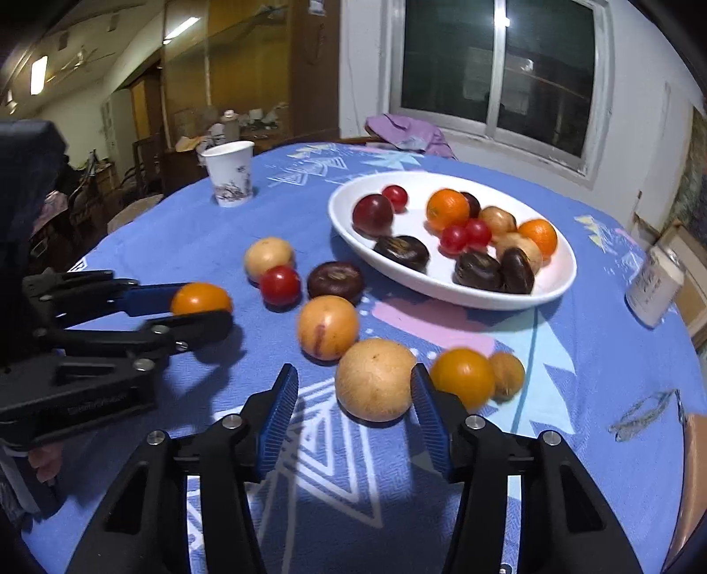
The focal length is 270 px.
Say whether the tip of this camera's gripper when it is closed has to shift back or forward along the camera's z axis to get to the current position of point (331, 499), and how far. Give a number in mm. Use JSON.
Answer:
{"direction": "back", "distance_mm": 25}

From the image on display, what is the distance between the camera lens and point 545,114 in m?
0.851

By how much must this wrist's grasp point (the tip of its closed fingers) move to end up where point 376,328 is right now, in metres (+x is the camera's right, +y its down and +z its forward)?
(0.014, -0.018, 0.055)

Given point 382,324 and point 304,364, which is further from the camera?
point 382,324

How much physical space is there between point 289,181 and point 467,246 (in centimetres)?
30.9

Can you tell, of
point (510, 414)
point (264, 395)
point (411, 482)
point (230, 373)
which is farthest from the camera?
point (230, 373)

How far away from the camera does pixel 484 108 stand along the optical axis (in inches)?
39.64

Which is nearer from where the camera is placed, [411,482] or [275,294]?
[411,482]

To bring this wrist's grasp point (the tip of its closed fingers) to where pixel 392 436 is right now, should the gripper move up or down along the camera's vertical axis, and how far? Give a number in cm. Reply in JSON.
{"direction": "down", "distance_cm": 3.4}

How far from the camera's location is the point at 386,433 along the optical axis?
0.131m

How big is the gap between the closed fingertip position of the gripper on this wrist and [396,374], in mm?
19

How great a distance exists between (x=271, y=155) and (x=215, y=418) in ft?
1.883

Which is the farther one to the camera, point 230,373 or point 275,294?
point 275,294

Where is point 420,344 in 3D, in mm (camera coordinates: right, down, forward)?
(43, 28, 174)

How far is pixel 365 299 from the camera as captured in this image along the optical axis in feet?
0.668

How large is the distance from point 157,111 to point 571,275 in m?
3.426

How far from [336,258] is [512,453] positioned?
206 millimetres

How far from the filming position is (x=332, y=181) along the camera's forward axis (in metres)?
0.394

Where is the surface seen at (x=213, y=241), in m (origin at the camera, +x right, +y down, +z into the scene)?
(-0.155, -0.066, 0.266)

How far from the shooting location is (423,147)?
924mm

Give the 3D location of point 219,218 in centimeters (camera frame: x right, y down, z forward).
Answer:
(-17.3, -10.7, 30.8)

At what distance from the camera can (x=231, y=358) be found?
0.533 feet

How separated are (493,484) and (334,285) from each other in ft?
0.509

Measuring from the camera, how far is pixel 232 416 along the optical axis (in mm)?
75

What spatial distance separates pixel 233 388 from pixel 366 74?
4.983 feet

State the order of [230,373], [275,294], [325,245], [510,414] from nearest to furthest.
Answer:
[510,414], [230,373], [275,294], [325,245]

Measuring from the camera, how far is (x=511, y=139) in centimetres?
102.7
